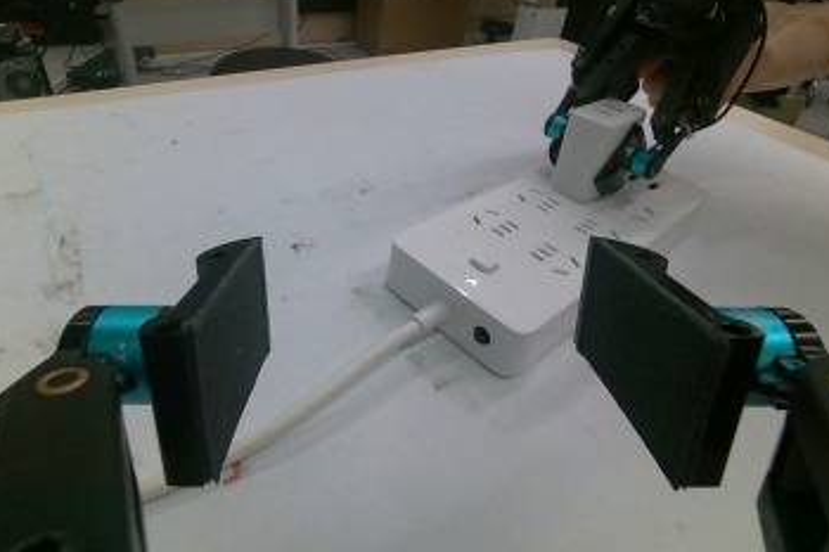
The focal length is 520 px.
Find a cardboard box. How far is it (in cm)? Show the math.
Position in the image: (410, 13)
Edges: (356, 18), (467, 18)
Size in pixels = 467 - 356 = 111 px
Real size ≈ 59.3 cm
Depth = focal length * real size / size in pixels = 520 * 59.3 / 111 = 277.8 cm
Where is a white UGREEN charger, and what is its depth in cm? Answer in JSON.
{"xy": [489, 259], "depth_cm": 25.1}
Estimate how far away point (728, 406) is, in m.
0.071
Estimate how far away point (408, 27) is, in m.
2.607
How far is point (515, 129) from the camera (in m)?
0.454
